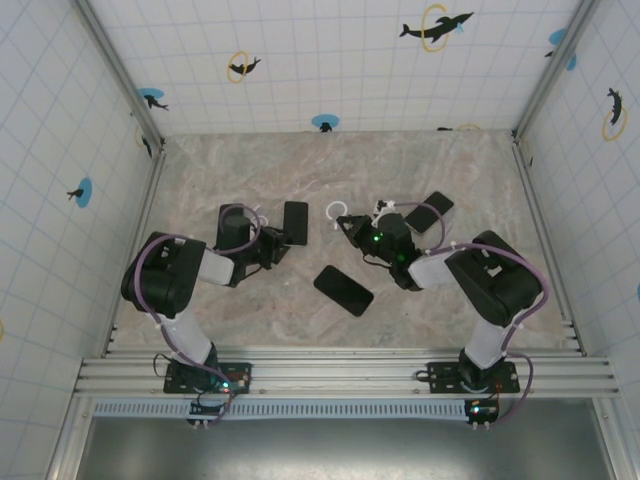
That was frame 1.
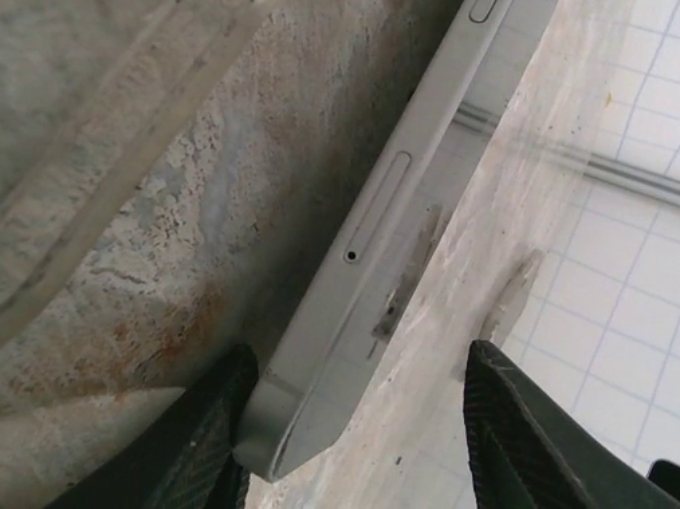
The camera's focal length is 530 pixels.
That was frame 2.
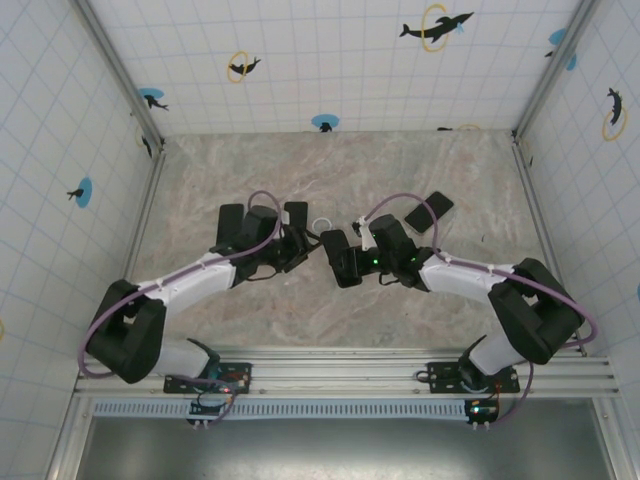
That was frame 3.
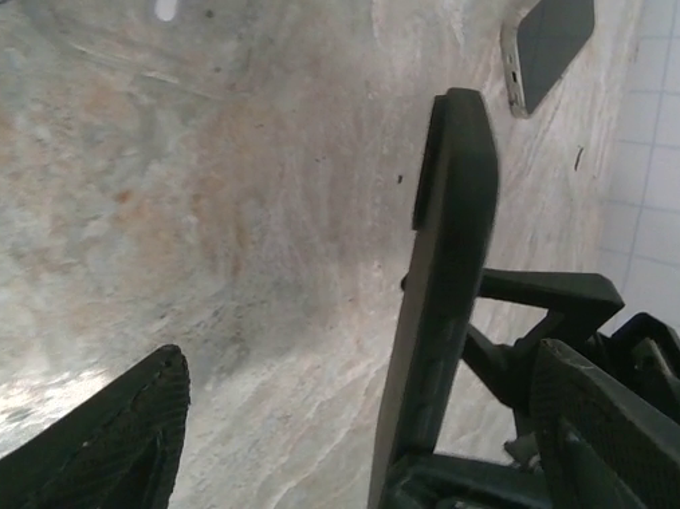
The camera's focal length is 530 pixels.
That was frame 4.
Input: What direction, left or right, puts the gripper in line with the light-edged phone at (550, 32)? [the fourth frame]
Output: right
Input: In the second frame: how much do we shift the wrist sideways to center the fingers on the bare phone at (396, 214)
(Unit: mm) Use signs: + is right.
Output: +5
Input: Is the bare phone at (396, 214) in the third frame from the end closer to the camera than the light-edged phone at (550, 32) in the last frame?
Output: yes
